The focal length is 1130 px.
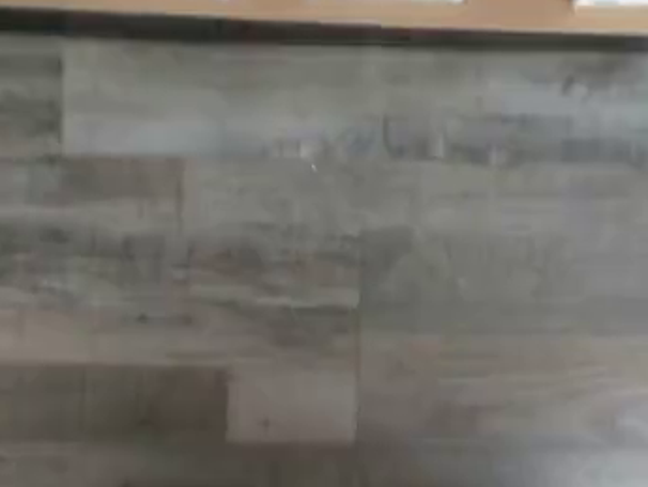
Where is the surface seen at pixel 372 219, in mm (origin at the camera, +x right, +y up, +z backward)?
(41, 20, -942)

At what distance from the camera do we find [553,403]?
92.8 cm

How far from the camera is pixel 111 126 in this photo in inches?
37.30

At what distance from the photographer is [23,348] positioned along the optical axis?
3.035 ft

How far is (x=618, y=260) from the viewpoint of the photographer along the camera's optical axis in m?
0.943

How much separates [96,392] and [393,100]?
34.3 cm

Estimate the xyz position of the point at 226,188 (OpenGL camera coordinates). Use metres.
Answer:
(-0.081, 0.045, -0.943)

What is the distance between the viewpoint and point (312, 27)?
915 mm

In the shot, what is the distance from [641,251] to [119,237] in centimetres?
43.3

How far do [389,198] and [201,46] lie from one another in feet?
0.655

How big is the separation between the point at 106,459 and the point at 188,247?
0.612 ft

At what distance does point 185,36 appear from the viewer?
3.143ft

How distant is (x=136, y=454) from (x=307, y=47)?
36.3cm

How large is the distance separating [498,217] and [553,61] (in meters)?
0.138

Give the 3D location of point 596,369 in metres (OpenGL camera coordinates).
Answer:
(0.226, -0.104, -0.932)

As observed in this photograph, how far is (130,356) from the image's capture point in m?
0.926

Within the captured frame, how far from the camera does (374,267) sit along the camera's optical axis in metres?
0.937

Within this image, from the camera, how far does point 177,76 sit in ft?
3.132
